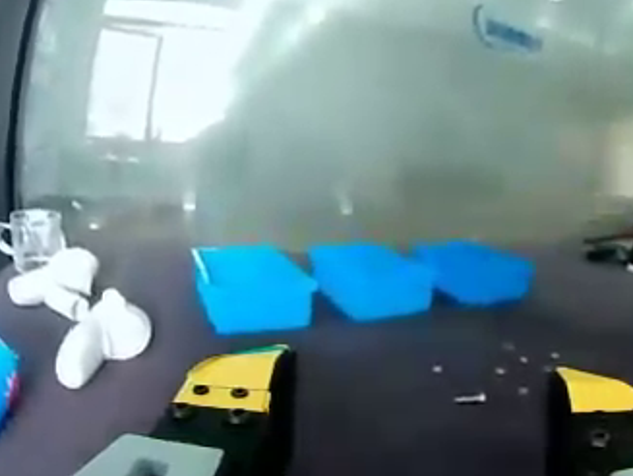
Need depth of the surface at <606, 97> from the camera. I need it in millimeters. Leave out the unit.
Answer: 1006
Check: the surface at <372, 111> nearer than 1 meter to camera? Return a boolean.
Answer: True
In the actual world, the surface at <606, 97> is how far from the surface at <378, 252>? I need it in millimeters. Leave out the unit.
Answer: 1009
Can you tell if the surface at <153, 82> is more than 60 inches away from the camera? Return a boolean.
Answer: False
